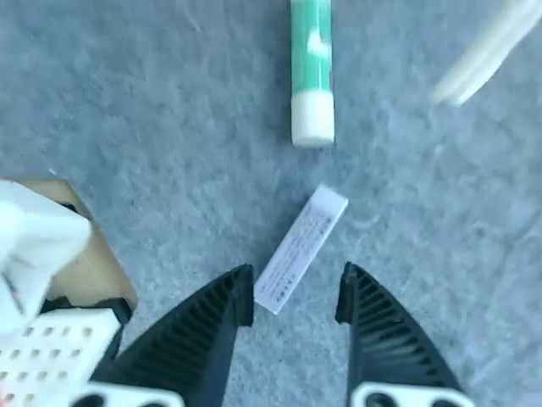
Prompt: At what distance from the camera does the small white block seen at (301, 249) appear?
Response: 16.9 cm

Prompt: Let me know the depth of the green-and-white stick seen at (312, 50).
Response: 17.8 cm

Prompt: I'd like the distance from the camera to pixel (369, 383).
Response: 7.7 cm

Prompt: Could you work out the distance between the green-and-white stick seen at (312, 50) and the small white block seen at (301, 249)?
Response: 9.2 cm

Prompt: What distance is pixel (494, 14) from the camera at?
Response: 19.5 cm

Prompt: Check whether the distance from the camera to pixel (208, 60) exceeds 40 cm.
Response: no

